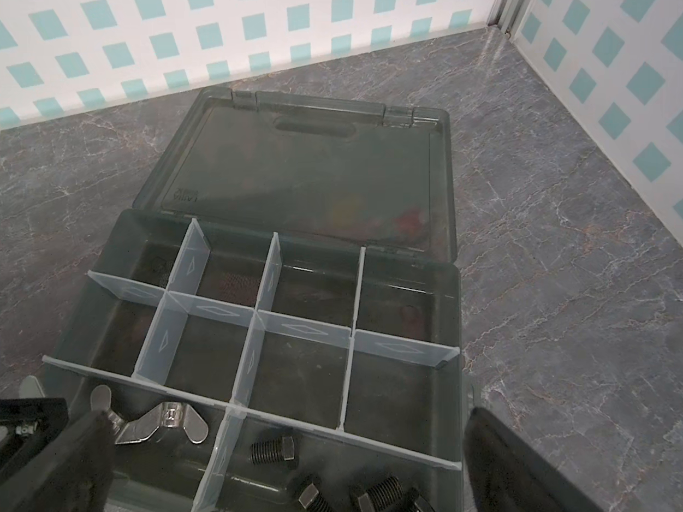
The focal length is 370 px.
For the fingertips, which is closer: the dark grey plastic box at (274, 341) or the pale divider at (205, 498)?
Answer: pale divider
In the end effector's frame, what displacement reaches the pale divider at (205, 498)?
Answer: 55 mm left / 161 mm down / 76 mm forward
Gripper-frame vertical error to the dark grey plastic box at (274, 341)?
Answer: 135 mm down
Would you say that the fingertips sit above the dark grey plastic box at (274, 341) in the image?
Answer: no
